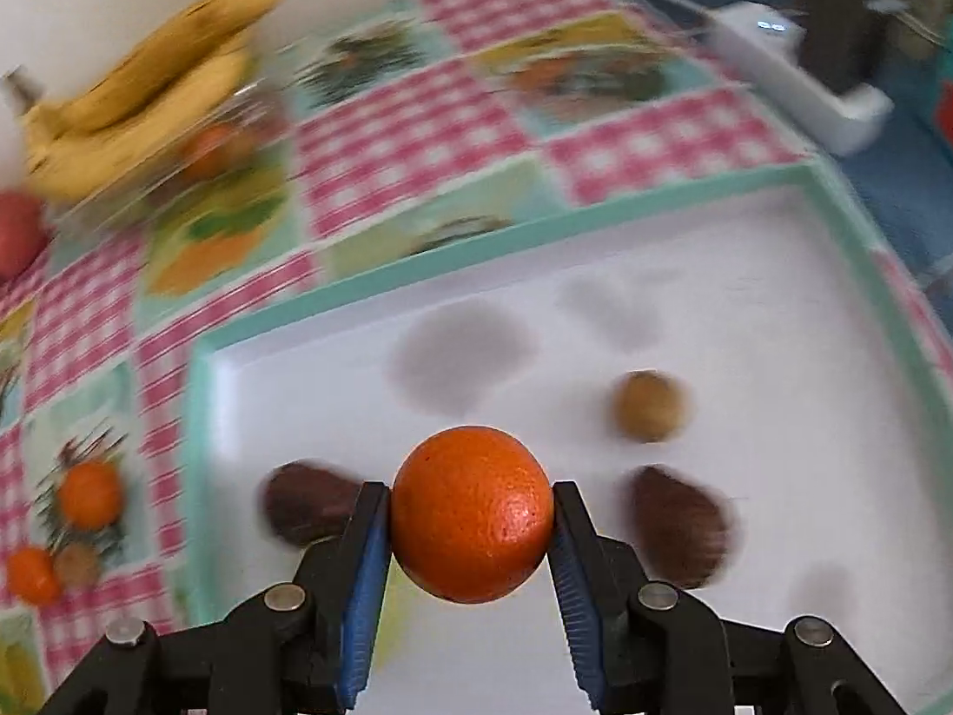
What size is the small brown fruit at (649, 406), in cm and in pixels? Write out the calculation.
True size ≈ 2.4 cm
Edges: (644, 442), (655, 372)
Size in pixels = √((655 − 644)² + (442 − 372)²) = 71 px
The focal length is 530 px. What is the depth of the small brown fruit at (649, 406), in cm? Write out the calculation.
Distance = focal length × true size ÷ size in pixels = 530 × 2.4 ÷ 71 = 17.9 cm
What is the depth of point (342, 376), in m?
0.225
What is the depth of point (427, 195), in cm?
25.0
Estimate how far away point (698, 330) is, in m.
0.199
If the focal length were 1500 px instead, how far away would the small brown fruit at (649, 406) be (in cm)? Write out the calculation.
Distance = focal length × true size ÷ size in pixels = 1500 × 2.4 ÷ 71 = 50.7 cm
